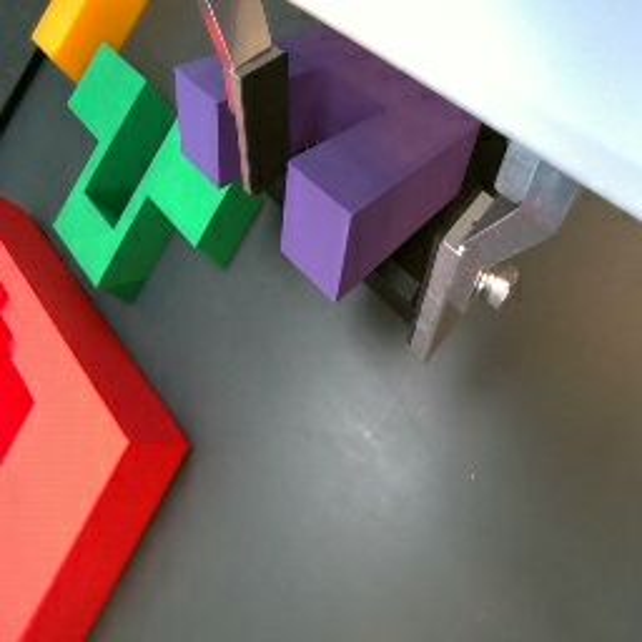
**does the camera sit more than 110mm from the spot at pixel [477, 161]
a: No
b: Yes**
b

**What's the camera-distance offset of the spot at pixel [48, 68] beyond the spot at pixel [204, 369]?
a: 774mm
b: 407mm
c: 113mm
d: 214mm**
c

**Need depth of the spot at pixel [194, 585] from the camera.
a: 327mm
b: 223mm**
b

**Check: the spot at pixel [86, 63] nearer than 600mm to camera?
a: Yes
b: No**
a

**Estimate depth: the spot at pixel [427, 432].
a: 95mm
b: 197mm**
b

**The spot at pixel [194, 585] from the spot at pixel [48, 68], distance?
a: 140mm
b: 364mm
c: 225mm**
b

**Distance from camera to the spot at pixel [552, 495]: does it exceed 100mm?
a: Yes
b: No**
a

